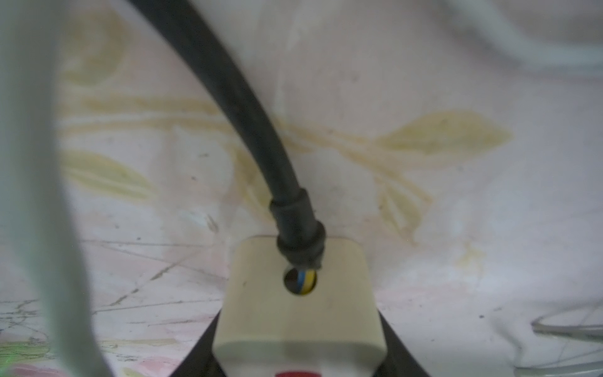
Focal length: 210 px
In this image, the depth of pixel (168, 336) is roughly 13 centimetres.
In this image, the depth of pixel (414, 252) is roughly 8 centimetres.
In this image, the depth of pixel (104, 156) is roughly 5 centimetres.
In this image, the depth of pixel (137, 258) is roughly 8 centimetres.
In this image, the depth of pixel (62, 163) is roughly 5 centimetres.
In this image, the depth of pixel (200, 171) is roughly 6 centimetres.
